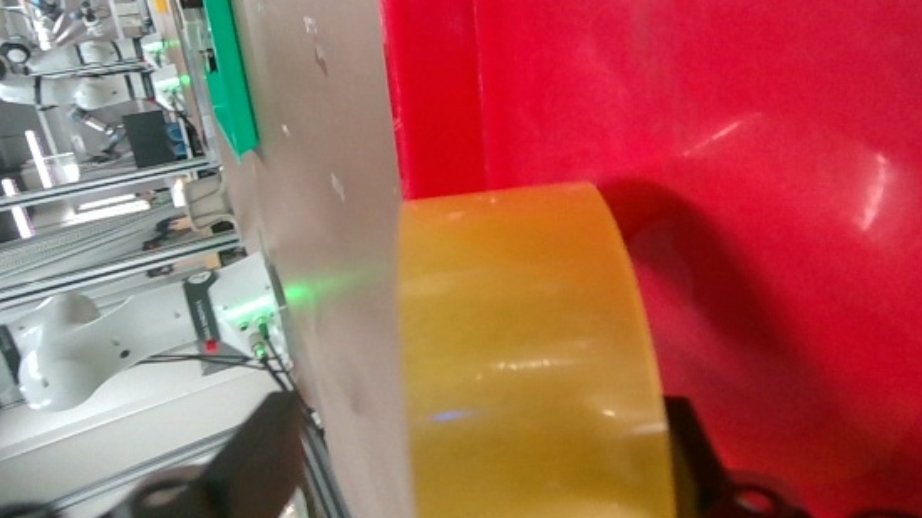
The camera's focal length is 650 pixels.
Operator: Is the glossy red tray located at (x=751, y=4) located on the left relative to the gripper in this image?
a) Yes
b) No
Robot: b) No
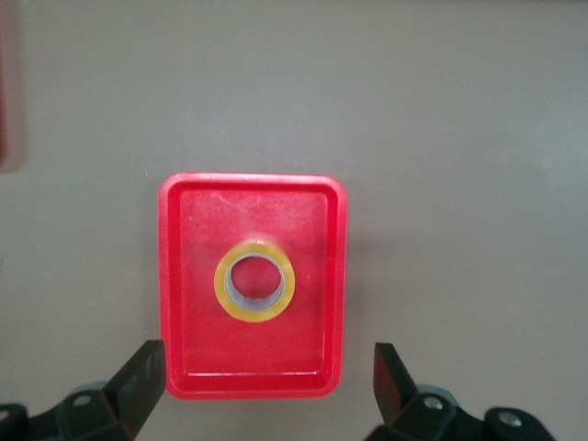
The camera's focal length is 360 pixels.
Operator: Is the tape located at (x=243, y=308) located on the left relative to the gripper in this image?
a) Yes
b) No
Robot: a) Yes
